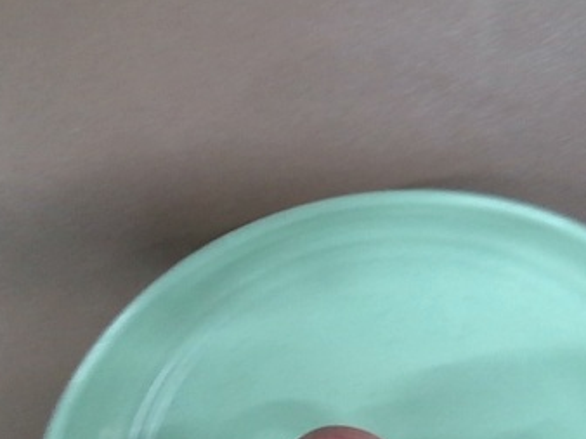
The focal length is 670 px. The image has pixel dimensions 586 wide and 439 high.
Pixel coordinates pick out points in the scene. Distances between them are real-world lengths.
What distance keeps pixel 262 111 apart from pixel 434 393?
0.299ft

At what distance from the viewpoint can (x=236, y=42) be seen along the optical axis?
7.20 inches

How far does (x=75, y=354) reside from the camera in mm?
199

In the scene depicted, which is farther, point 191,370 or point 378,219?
point 191,370

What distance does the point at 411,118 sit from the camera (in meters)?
0.180

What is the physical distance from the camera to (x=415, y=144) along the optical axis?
0.593ft

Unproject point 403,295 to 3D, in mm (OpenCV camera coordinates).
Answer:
(30, 21, 182)

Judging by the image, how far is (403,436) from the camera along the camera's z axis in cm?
18.8

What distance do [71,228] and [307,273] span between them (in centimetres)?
6.7

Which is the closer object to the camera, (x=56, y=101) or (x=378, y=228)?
(x=378, y=228)

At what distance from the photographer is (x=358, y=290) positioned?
0.183 m

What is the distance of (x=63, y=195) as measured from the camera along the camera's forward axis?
0.635ft

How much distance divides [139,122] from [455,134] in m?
0.085

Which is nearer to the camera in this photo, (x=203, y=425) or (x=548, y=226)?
(x=548, y=226)

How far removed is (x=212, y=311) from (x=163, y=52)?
69 mm

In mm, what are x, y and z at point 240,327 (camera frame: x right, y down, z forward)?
(-14, 30, 187)

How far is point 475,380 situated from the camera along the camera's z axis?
0.183 m

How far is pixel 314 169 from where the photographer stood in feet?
0.606

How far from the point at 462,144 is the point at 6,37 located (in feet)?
0.405

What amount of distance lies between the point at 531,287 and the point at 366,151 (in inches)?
2.28

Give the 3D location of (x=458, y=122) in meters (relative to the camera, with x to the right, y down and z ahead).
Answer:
(0.045, -0.026, 0.179)
